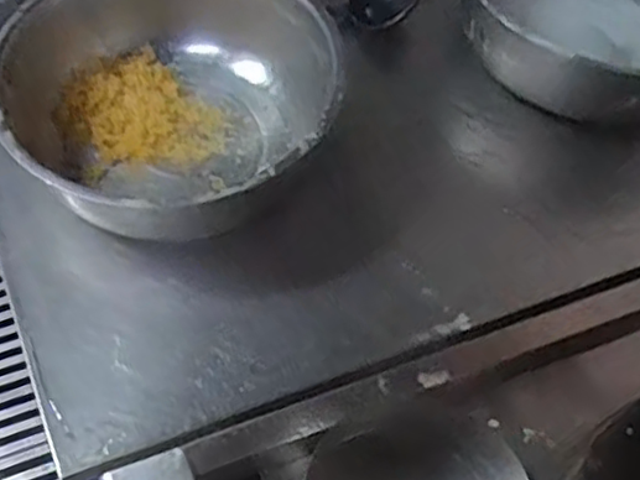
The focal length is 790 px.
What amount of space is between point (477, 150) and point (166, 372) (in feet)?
1.682

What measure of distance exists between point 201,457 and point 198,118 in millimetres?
471

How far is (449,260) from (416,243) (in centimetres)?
4.1

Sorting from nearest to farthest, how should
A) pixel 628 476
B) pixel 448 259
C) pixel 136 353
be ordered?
1. pixel 628 476
2. pixel 136 353
3. pixel 448 259

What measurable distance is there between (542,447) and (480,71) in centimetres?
51.8

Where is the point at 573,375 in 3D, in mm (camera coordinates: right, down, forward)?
(263, 142, 842)

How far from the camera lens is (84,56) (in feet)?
3.404

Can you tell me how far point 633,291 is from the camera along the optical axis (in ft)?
2.850

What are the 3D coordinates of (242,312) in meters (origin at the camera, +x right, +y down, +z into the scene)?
(-0.085, 0.079, 0.858)

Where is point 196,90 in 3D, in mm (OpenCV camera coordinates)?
(-162, -193, 1040)

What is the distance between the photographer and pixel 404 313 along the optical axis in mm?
865

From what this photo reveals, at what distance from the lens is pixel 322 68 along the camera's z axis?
0.925 metres

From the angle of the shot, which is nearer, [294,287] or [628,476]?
[628,476]

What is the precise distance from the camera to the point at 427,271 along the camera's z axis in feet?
2.912

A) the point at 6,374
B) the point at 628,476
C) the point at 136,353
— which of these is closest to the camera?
the point at 628,476

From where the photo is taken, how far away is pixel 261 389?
2.665ft

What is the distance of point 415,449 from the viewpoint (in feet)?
2.577

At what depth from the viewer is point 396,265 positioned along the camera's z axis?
0.889m

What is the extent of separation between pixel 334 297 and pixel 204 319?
146 millimetres

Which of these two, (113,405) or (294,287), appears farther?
(294,287)

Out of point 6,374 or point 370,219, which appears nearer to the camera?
point 370,219

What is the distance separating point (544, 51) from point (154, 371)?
1.924ft

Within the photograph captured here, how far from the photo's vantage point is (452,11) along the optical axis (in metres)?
1.100
